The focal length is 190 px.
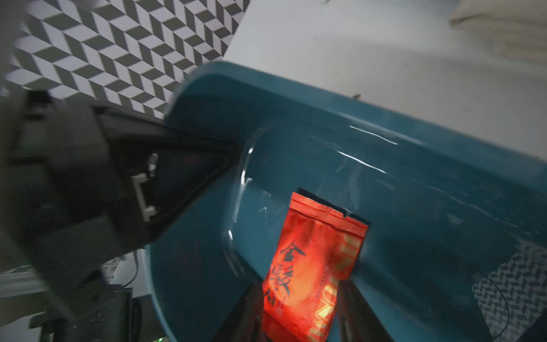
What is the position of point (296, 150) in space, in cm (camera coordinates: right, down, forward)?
(1.2, -1.6, 13.5)

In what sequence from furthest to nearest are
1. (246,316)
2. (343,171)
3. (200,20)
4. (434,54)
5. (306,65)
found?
1. (200,20)
2. (306,65)
3. (434,54)
4. (343,171)
5. (246,316)

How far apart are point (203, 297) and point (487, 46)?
0.28 metres

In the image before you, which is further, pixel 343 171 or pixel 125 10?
pixel 125 10

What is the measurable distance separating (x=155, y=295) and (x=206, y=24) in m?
0.46

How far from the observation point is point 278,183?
0.15 metres

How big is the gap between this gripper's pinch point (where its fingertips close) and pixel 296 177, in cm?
6.6

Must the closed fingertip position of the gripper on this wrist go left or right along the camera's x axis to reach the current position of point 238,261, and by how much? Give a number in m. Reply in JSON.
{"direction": "left", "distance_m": 0.041}

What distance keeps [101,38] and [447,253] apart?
50.8 centimetres

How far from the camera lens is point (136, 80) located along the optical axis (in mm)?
370

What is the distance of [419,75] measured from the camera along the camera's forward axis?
0.17 metres

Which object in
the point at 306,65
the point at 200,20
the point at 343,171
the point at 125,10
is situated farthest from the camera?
the point at 200,20

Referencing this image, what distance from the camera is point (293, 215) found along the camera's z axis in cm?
12.4

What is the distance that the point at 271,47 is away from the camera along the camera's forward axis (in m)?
0.29

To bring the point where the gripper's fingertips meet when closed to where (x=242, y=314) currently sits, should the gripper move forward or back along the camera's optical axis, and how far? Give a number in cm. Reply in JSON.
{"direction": "back", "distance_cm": 2.7}

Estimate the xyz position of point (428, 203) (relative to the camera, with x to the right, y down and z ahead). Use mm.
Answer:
(73, 13, 95)

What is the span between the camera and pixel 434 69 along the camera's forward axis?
16.4cm

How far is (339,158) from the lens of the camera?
127mm

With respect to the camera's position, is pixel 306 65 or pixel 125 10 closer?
pixel 306 65

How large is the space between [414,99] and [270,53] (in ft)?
0.69

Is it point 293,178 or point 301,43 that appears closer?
point 293,178

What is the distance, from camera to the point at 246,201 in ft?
0.55

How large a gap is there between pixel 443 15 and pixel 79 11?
0.47m

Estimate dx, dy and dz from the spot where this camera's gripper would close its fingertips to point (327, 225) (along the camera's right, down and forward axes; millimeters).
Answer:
(25, -22, 24)

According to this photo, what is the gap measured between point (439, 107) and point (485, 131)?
0.03 metres

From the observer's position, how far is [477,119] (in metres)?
0.14

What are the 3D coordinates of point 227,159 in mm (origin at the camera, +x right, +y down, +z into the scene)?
(-40, -11, 146)
